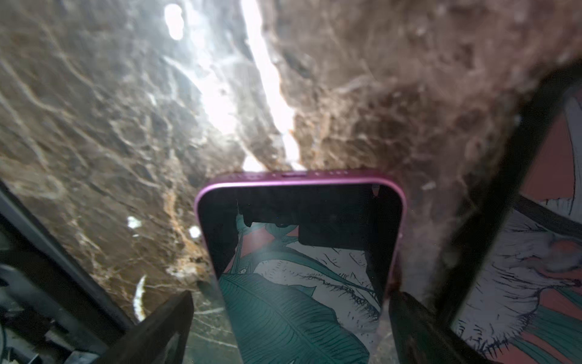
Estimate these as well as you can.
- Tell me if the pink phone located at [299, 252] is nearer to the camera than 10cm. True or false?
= true
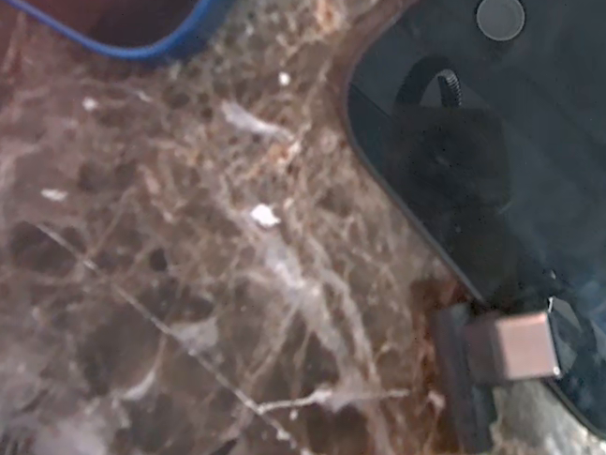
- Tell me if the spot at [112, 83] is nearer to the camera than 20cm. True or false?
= true
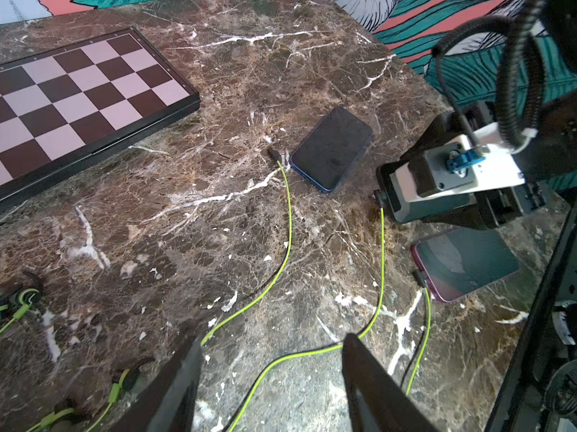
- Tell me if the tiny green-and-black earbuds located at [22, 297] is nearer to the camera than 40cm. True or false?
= true
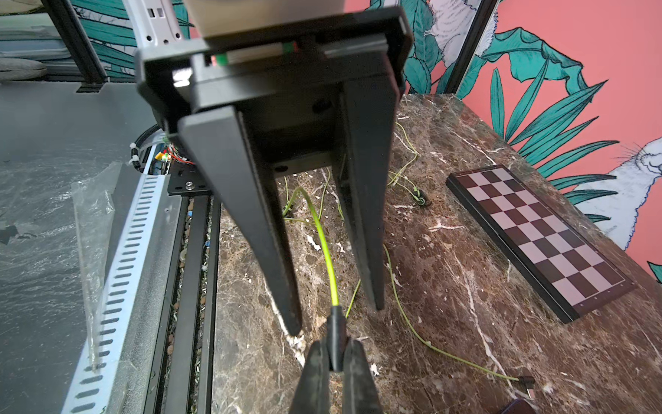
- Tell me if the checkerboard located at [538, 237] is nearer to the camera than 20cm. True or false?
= false
